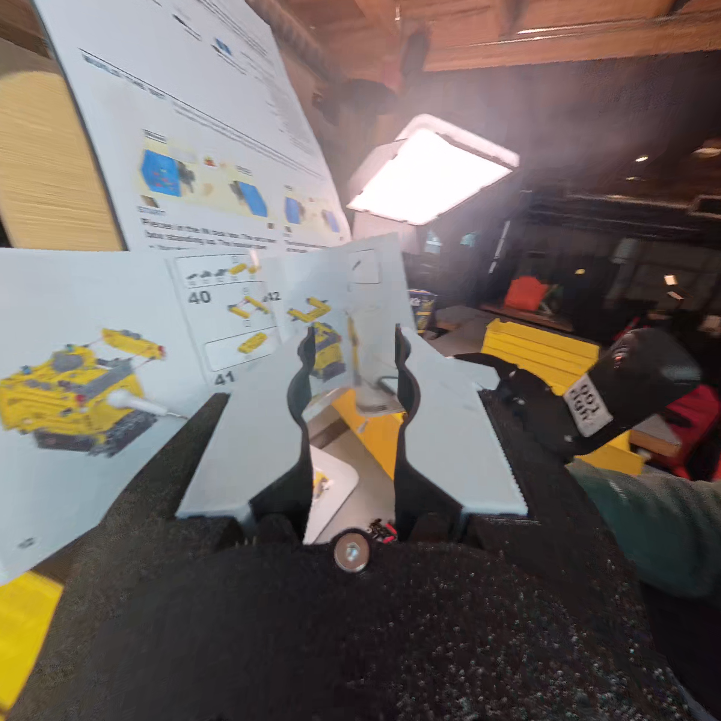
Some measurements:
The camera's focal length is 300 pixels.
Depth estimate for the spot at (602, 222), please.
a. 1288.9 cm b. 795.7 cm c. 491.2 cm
c. 491.2 cm

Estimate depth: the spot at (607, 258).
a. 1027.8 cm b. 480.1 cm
b. 480.1 cm

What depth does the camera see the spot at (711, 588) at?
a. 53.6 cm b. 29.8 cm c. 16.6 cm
b. 29.8 cm

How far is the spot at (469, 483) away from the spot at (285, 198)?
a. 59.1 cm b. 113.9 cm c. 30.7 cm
c. 30.7 cm

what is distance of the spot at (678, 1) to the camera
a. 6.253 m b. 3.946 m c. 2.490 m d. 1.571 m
c. 2.490 m

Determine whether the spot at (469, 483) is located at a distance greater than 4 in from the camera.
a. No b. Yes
a. No

